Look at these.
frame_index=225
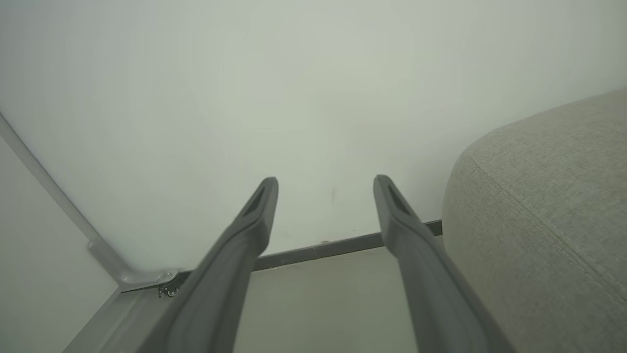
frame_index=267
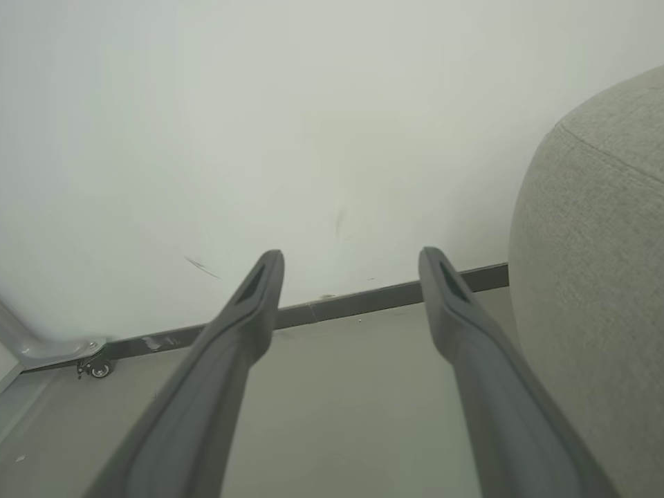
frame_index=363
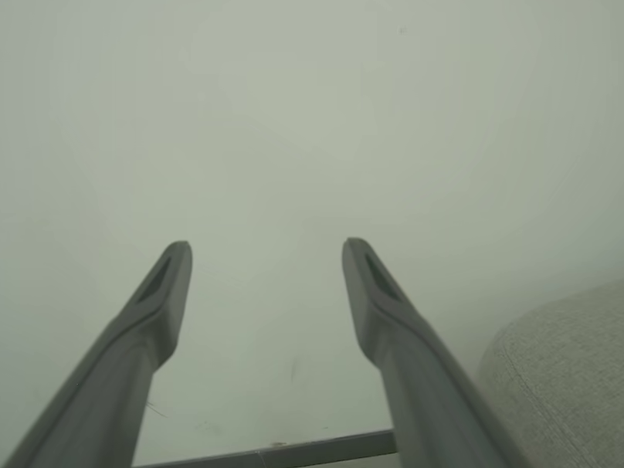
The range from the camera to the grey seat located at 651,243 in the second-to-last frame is 0.153 m.
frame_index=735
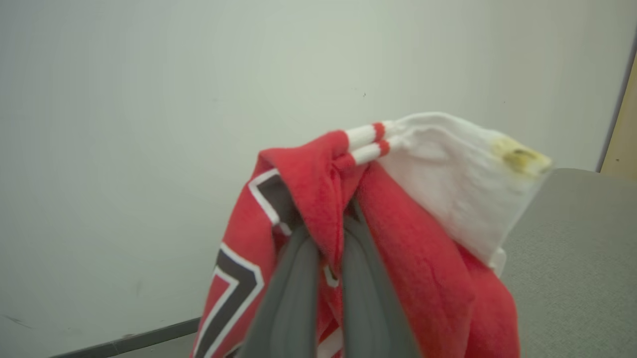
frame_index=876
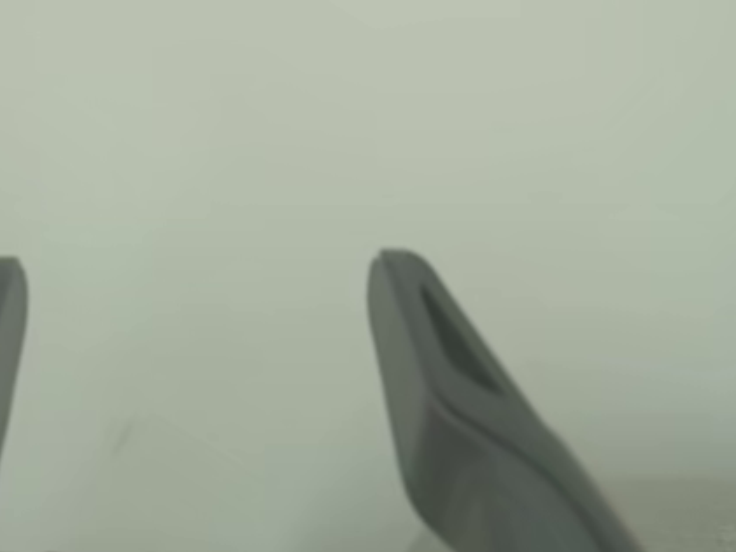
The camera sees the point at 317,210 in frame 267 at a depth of 0.541 m.
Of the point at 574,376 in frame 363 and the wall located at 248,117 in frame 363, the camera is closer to the point at 574,376 in frame 363.
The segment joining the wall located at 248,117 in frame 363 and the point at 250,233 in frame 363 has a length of 0.151 m.
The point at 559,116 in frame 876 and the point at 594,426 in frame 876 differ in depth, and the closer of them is the point at 559,116 in frame 876.
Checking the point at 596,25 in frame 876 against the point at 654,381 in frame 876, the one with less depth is the point at 596,25 in frame 876.
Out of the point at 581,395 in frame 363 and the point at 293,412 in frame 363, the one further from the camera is the point at 293,412 in frame 363.
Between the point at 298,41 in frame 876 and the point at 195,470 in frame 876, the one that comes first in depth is the point at 298,41 in frame 876.
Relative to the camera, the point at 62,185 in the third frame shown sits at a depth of 0.506 m.
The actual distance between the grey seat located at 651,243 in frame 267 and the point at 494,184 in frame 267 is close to 0.363 m.
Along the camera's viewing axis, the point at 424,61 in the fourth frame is 0.593 m out.
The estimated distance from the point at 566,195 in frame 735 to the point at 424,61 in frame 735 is 0.447 m.
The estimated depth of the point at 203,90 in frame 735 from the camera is 0.479 m.
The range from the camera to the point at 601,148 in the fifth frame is 0.587 m.
